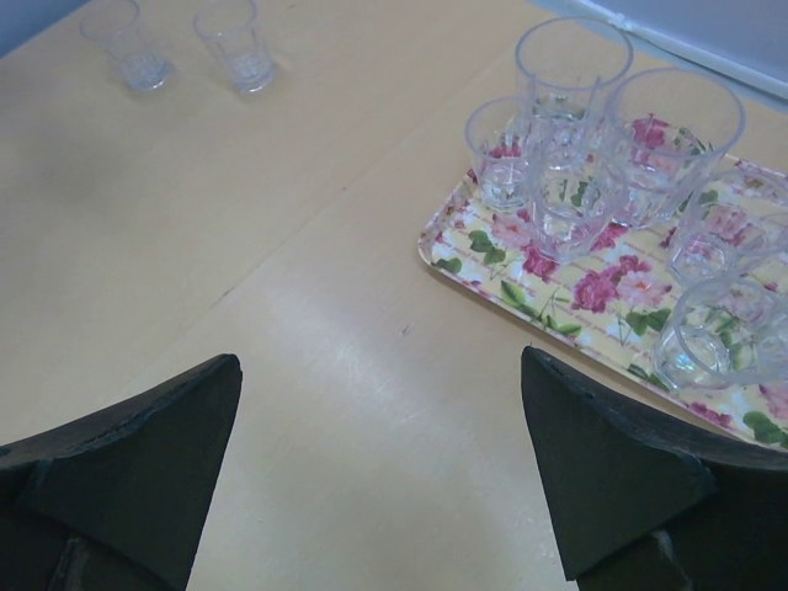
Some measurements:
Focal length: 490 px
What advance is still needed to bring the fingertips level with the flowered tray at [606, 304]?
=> 14.5 centimetres.
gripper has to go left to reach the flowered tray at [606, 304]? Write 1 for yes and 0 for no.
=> 0
